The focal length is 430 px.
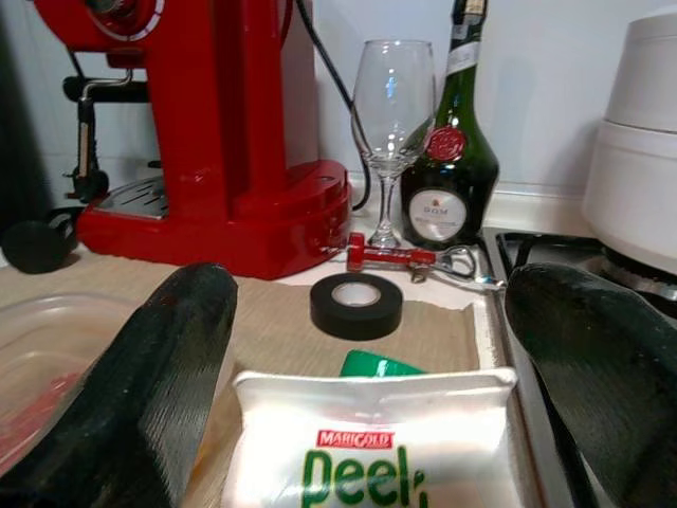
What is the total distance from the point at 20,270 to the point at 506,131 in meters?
0.509

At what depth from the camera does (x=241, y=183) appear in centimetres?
38.3

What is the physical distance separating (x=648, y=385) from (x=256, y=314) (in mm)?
290

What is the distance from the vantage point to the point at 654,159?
0.943 feet

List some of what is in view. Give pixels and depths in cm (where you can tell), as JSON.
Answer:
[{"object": "black tape roll", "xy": [355, 306], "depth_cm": 31.8}, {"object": "dark green bottle", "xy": [444, 160], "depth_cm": 40.5}, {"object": "clear wine glass", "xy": [394, 122]}]

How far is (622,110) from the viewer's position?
0.318 metres

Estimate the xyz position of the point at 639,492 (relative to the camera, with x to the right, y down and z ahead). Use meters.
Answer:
(0.046, 0.037, 0.066)

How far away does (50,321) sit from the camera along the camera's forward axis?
20.2cm

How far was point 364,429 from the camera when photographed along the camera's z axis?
15.4 cm

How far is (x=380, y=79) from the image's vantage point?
14.76 inches

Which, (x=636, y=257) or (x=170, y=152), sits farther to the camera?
(x=170, y=152)

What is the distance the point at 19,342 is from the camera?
19.3 cm

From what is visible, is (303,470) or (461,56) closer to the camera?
(303,470)

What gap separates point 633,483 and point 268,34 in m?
0.374

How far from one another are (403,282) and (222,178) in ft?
0.591

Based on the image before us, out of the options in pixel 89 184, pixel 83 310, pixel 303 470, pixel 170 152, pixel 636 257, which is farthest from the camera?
pixel 89 184

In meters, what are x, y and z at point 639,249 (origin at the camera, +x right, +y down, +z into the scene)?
(0.215, -0.001, 0.306)

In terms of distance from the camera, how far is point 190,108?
351mm
